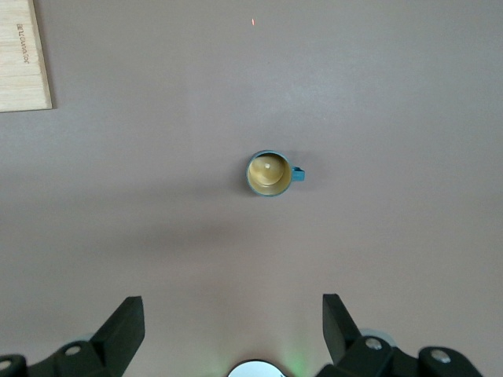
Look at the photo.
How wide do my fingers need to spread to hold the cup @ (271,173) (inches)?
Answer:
3.8 in
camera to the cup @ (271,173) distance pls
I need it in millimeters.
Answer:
628 mm
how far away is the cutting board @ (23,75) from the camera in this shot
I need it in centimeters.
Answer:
59.1 cm
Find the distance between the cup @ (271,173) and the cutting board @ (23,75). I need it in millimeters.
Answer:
525 mm
